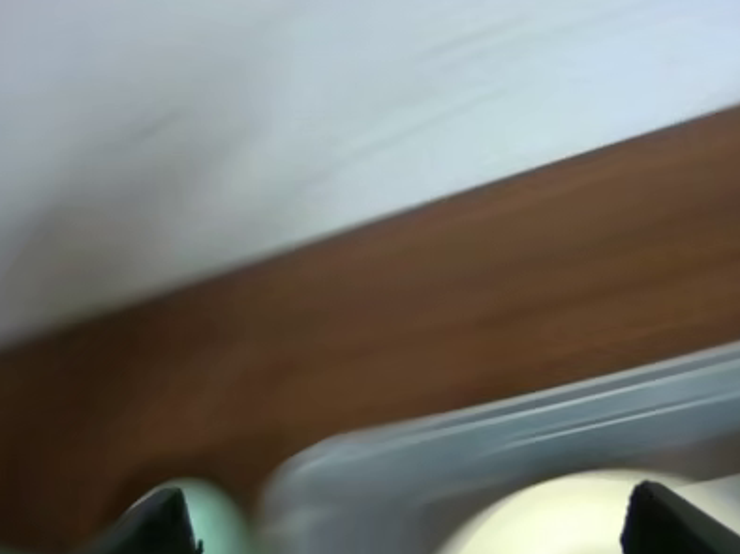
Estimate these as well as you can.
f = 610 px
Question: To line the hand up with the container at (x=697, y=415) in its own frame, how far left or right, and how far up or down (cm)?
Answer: right 14 cm and down 12 cm

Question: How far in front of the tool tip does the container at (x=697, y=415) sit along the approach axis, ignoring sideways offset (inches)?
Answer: 7 in

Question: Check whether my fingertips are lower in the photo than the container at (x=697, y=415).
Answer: yes

